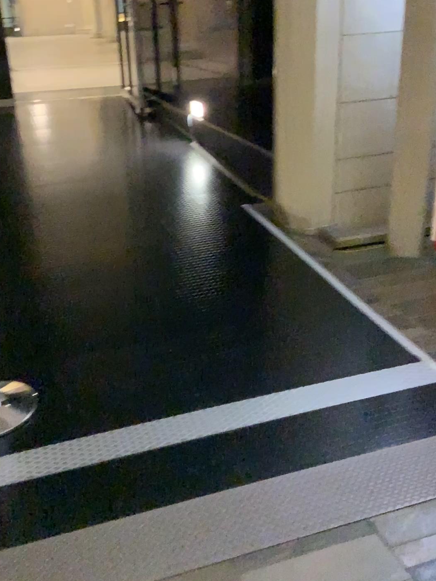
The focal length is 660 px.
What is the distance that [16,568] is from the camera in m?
1.92

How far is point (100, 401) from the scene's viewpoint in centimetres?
261

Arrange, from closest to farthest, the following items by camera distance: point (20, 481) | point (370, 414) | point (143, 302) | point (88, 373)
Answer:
1. point (20, 481)
2. point (370, 414)
3. point (88, 373)
4. point (143, 302)

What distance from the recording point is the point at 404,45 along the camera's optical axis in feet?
13.2

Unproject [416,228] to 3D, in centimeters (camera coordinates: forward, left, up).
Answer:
(408, -123, 39)

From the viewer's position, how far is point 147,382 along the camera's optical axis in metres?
2.73

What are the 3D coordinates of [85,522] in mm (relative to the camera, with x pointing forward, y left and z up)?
(2069, 412, -716)

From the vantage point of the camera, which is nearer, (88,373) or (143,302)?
(88,373)

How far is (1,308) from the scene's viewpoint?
3243 mm

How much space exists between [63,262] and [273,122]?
171 cm

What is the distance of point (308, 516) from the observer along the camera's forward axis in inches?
82.1

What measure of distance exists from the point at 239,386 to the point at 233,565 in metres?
0.87

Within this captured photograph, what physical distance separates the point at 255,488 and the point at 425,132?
2607 mm

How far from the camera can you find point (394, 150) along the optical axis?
429 centimetres

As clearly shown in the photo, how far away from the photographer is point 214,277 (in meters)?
3.52

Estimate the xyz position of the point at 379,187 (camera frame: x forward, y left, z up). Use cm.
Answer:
(446, -110, 70)

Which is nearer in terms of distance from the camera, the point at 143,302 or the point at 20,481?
the point at 20,481

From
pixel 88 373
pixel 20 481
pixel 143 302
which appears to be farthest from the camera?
pixel 143 302

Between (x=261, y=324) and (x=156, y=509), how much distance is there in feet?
3.98

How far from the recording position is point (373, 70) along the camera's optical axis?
4.12 m

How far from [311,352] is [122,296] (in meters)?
1.03

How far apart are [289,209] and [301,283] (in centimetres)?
114
